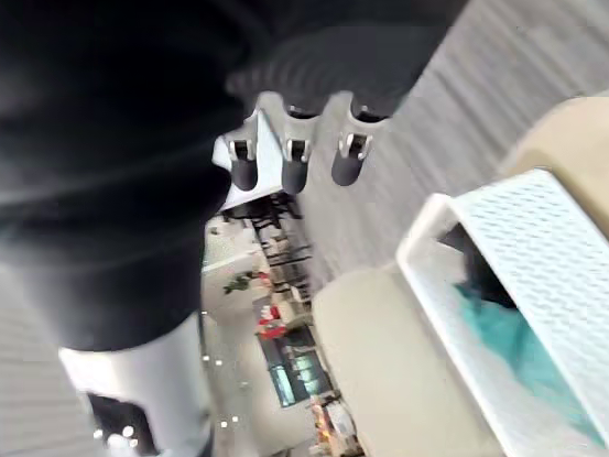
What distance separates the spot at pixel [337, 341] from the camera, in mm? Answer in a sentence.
In this image, the depth of the spot at pixel [337, 341] is roughly 651 millimetres.
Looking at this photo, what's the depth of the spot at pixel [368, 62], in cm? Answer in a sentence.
The spot at pixel [368, 62] appears at a camera distance of 6.1 centimetres.
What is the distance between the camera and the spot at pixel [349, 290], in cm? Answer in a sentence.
The camera is separated from the spot at pixel [349, 290] by 64.5 centimetres.
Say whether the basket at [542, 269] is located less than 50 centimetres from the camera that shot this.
Yes
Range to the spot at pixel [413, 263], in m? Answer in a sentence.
The distance between the lens and the spot at pixel [413, 263] is 0.586 metres.
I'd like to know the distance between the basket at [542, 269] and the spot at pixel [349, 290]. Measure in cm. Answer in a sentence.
The actual distance between the basket at [542, 269] and the spot at pixel [349, 290] is close to 34.5 centimetres.
